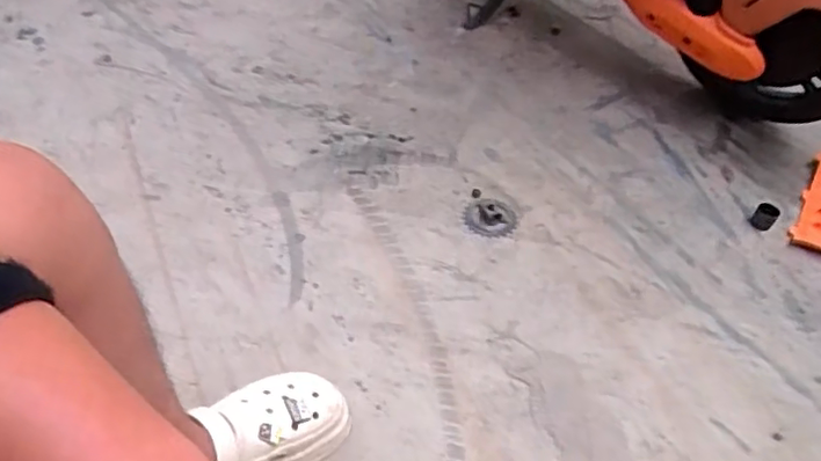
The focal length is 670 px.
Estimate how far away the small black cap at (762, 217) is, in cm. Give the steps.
Edge pixels: (773, 204), (756, 229)
Real size ~ 4.9 cm
Size in pixels = sqrt((773 - 756)**2 + (229 - 204)**2) = 30 px
Distance from the camera = focal length * real size / size in pixels = 670 * 4.9 / 30 = 109.4 cm
